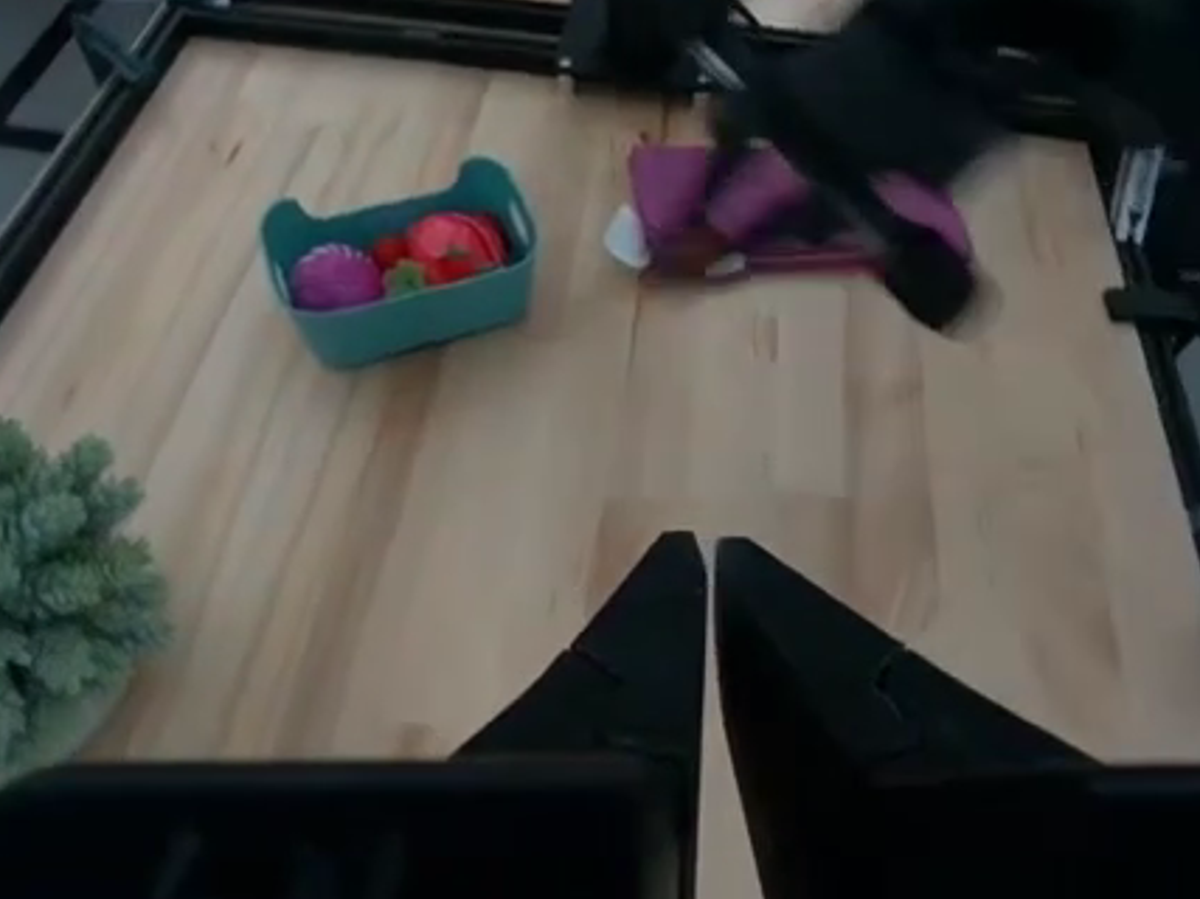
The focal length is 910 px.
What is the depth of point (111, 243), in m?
0.592
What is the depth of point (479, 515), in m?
0.496
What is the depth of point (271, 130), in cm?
66.5
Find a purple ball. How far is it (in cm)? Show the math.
Position in the image: (338, 279)
Endpoints: (289, 282), (378, 271)
Apparent size = √((378 − 289)² + (282 − 271)²) = 90 px
Real size ≈ 5.1 cm
Depth = focal length × real size / apparent size = 910 × 5.1 / 90 = 51.6 cm
